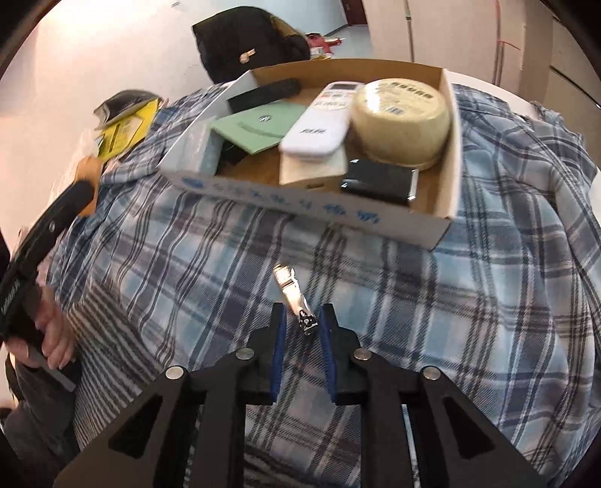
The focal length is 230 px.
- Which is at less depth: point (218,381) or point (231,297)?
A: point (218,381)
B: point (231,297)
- A
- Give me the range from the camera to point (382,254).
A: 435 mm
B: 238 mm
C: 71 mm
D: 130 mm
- D
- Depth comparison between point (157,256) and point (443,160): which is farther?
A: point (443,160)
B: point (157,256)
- B
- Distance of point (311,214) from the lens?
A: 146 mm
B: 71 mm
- A
